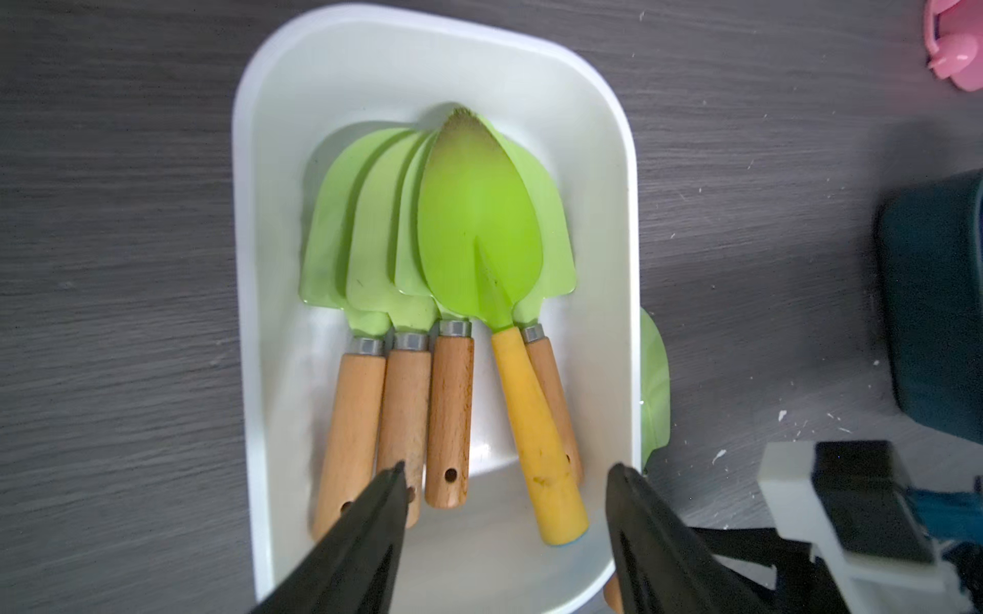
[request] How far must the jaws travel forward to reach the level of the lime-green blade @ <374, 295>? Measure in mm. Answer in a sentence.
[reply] The gripper's remaining advance to be level with the lime-green blade @ <374, 295> is 87 millimeters.
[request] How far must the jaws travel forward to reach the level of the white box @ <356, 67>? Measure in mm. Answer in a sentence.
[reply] The gripper's remaining advance to be level with the white box @ <356, 67> is 96 millimeters.
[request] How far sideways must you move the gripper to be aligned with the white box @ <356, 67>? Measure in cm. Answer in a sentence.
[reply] Taken left-right from the claw, the white box @ <356, 67> is located 5.7 centimeters left.
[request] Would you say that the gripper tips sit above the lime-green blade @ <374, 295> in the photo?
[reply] No.
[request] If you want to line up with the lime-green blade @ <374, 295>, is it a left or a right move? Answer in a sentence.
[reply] To bring the tool in line with the lime-green blade @ <374, 295>, nudge it left.
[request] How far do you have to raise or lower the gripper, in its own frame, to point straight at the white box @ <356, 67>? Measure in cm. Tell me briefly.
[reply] You'd move 10.2 centimeters up.
